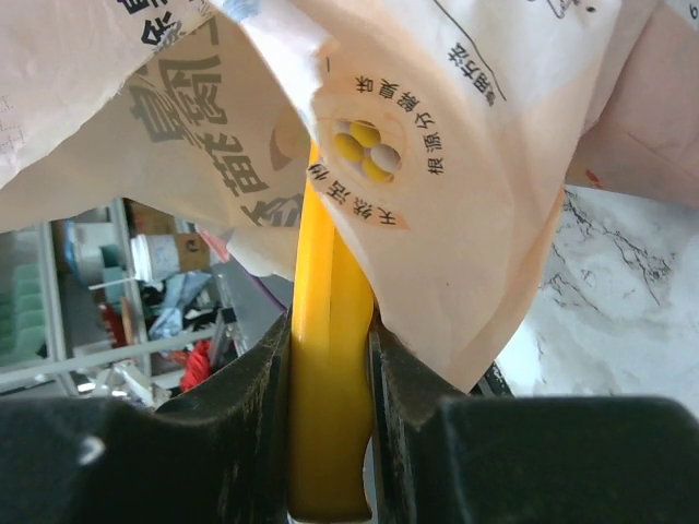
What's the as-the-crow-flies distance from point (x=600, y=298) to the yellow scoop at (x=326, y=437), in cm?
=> They're about 16.5 cm apart.
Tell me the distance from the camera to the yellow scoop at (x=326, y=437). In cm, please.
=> 9.7 cm, roughly.
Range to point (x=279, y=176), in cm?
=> Around 15.0 cm.
